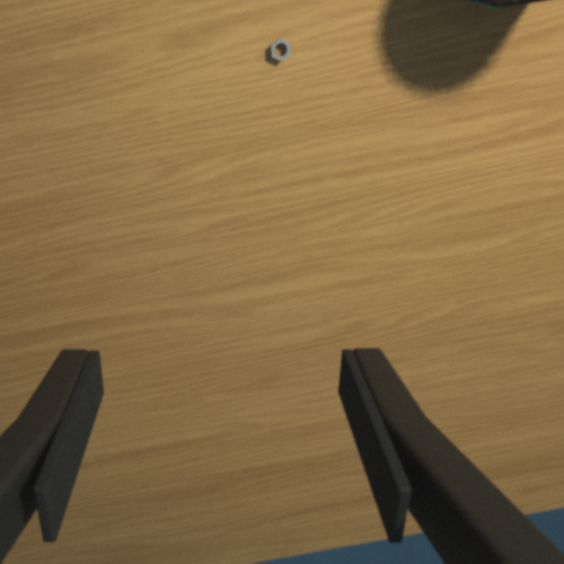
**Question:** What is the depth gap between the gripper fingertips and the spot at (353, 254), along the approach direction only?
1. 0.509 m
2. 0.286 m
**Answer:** 2

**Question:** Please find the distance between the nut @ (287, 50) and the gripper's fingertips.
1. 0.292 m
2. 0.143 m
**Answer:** 1

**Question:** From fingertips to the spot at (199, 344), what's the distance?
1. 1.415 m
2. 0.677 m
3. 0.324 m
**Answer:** 3

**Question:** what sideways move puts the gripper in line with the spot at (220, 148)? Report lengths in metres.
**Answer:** right 0.001 m

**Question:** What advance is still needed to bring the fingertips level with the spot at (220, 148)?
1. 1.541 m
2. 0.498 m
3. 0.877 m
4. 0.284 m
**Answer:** 4

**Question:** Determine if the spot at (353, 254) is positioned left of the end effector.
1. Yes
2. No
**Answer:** 2

